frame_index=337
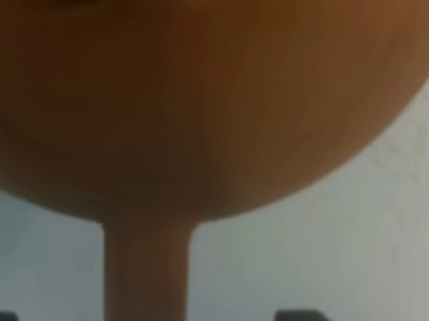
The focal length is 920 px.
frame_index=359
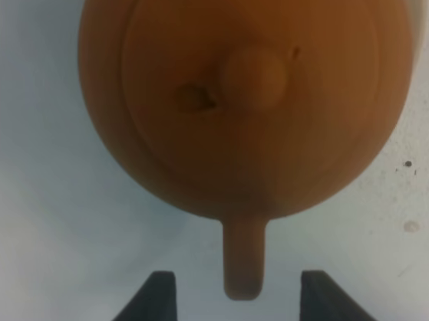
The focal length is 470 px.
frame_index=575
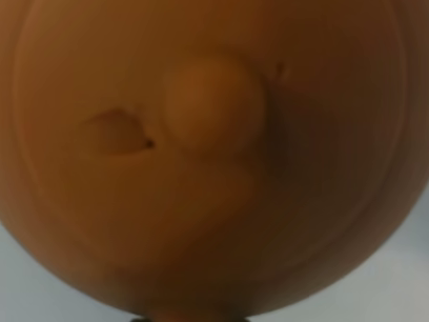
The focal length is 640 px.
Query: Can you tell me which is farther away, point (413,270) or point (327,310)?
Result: point (327,310)
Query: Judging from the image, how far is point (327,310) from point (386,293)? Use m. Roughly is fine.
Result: 0.04
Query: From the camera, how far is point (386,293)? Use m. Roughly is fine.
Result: 0.25
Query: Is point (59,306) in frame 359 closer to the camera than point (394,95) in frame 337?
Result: No.
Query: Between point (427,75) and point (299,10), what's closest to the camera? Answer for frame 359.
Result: point (299,10)
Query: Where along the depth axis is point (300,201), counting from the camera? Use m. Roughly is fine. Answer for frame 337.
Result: 0.20
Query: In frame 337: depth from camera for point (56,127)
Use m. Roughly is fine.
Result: 0.11
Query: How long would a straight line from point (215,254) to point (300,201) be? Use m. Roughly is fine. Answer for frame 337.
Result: 0.02
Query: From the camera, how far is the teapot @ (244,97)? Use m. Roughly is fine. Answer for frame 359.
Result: 0.10
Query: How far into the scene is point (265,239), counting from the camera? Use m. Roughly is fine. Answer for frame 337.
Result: 0.20
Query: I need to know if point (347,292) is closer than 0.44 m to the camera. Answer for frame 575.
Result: Yes.
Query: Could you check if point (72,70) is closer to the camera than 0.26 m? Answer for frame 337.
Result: Yes.
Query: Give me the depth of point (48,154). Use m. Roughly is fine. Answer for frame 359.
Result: 0.19
